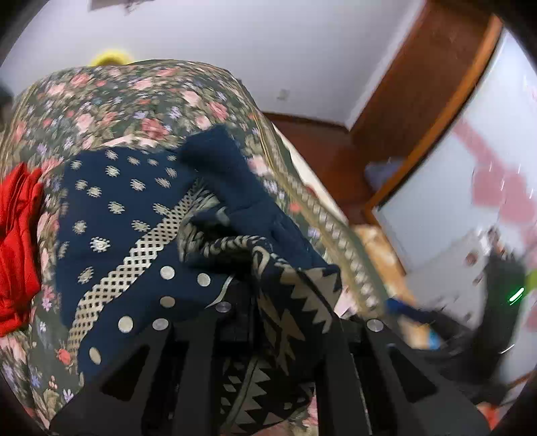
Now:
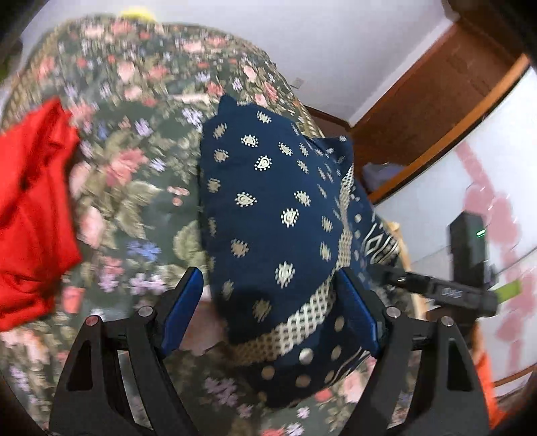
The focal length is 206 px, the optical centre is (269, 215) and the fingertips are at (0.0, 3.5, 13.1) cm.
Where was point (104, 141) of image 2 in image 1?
[57, 193]
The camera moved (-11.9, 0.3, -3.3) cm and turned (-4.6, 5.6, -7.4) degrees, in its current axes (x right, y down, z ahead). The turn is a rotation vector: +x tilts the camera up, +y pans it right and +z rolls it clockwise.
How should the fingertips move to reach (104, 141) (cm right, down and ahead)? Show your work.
In image 1: (57, 193)
Lens distortion: too large to triangulate
Estimated depth ≈ 17.2 cm
Right of the camera ≈ -19.4 cm
Down from the camera ≈ -8.8 cm
From the fingertips = (right, down, depth) - fingertips = (-19.4, -8.8, 17.2) - (0.0, 3.5, 13.1) = (-19.4, -12.3, 4.1) cm
Between the fingers? no
